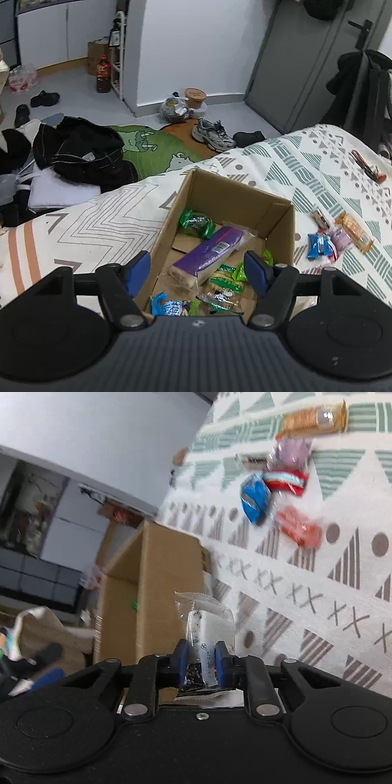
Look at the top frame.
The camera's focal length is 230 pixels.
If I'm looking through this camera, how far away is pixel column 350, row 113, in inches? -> ~28.2 in.
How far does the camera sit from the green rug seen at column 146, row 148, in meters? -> ~1.120 m.
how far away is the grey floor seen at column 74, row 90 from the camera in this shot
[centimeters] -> ~141.9 cm.
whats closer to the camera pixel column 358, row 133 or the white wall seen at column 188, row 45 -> Pixel column 358, row 133.
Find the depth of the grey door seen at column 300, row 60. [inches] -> ~45.8 in.
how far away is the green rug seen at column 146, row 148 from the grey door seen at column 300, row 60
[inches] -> ~44.8 in.
